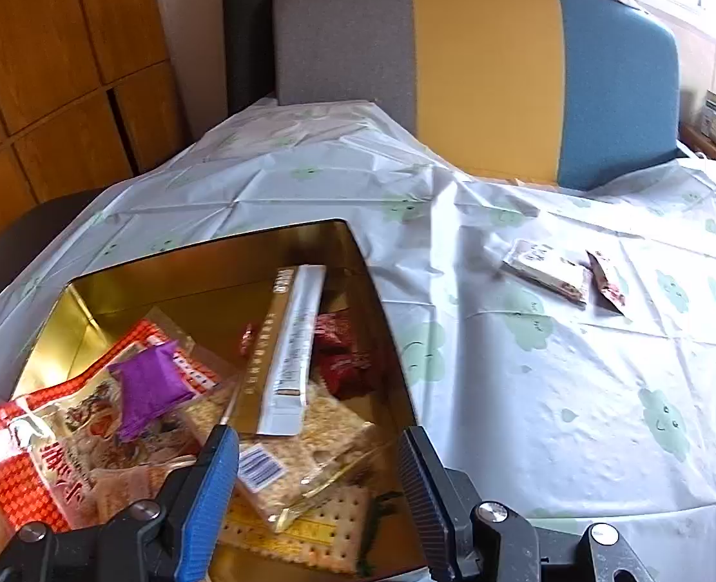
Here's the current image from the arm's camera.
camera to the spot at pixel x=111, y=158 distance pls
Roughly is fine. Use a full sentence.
Along the camera's viewing axis, the spot at pixel x=111, y=158 is 99 centimetres out.
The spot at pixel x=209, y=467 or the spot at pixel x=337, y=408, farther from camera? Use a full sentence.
Comparing the spot at pixel x=209, y=467 with the spot at pixel x=337, y=408, the object at greater depth is the spot at pixel x=337, y=408.
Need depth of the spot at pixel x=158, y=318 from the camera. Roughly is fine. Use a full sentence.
The spot at pixel x=158, y=318 appears at a camera distance of 31 centimetres.
